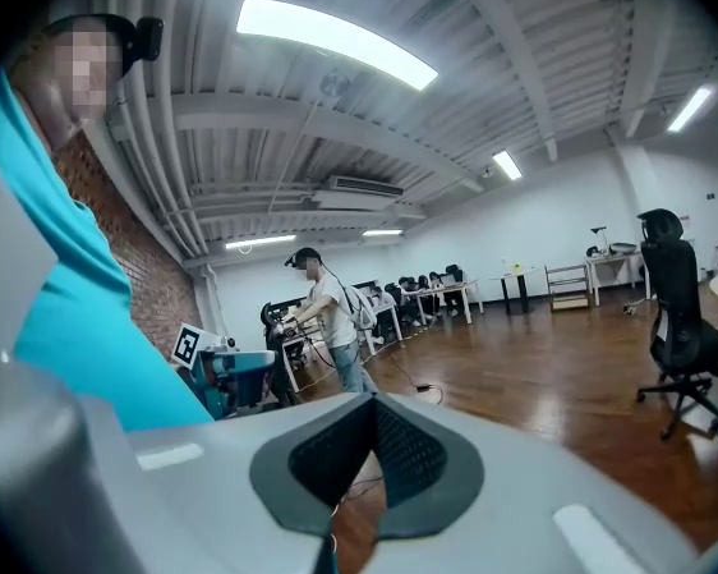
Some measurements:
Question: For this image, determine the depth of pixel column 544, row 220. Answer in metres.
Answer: 2.845 metres

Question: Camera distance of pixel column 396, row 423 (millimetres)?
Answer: 81 millimetres

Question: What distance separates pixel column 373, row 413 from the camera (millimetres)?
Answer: 96 millimetres

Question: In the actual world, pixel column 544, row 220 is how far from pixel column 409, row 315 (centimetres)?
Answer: 359.8 centimetres

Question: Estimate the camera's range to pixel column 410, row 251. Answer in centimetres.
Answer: 513.9 centimetres

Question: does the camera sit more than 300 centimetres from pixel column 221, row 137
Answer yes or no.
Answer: No

